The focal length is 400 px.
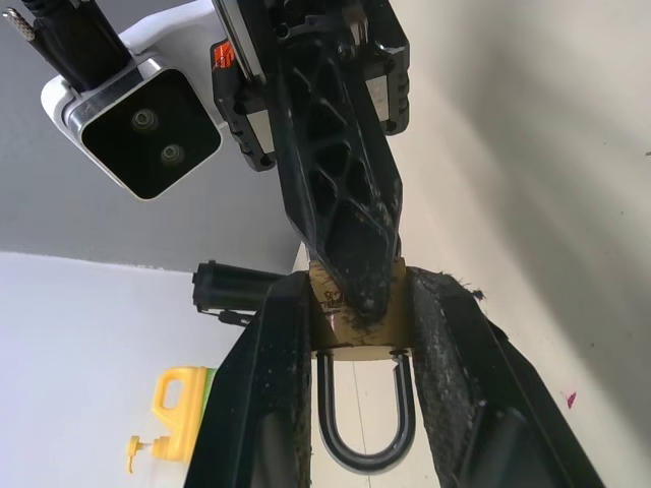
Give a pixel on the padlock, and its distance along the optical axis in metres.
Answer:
(342, 330), 0.084 metres

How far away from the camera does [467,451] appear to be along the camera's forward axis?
0.204 feet

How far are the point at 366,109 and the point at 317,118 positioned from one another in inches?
0.48

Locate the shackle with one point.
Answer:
(364,447)

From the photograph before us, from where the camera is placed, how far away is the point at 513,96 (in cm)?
20.8

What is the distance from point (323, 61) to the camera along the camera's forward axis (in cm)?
10.4

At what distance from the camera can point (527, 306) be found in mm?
178

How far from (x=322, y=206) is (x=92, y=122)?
92mm

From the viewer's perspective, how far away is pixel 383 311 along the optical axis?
8.5 centimetres

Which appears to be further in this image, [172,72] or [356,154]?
[172,72]

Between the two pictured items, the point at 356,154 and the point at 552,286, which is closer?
the point at 356,154

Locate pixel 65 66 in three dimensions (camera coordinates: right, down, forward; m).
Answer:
(-0.082, -0.057, 0.126)

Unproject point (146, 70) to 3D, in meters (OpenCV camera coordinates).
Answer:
(-0.058, -0.057, 0.131)

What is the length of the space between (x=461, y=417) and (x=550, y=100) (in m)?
0.170

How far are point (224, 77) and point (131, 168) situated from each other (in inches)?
1.93

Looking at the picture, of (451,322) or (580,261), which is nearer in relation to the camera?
(451,322)

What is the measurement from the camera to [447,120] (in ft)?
0.887

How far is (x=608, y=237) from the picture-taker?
14.3cm

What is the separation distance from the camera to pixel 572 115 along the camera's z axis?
0.167 m
